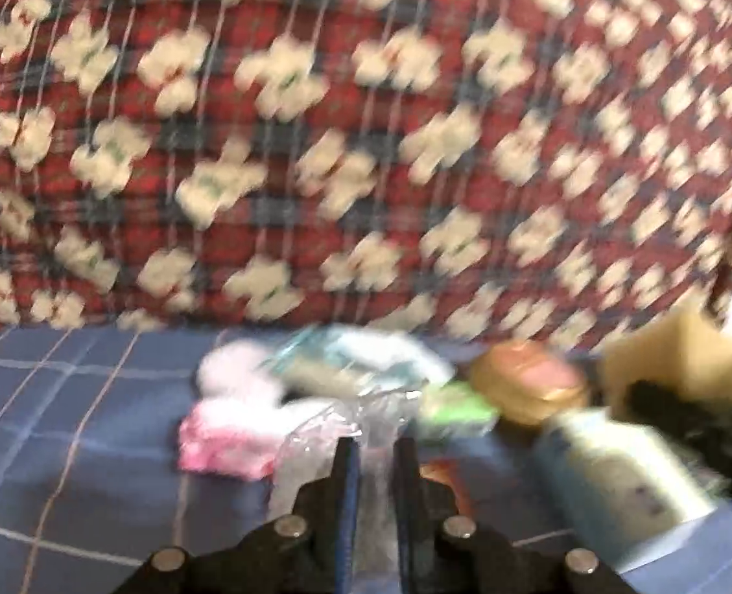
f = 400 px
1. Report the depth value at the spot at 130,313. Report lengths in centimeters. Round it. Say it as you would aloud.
Thirty-eight centimetres
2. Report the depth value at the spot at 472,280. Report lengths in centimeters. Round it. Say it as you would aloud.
Forty-five centimetres
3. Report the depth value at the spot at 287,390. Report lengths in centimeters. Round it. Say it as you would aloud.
Thirty centimetres
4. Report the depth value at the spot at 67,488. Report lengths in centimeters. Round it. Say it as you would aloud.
Eighteen centimetres
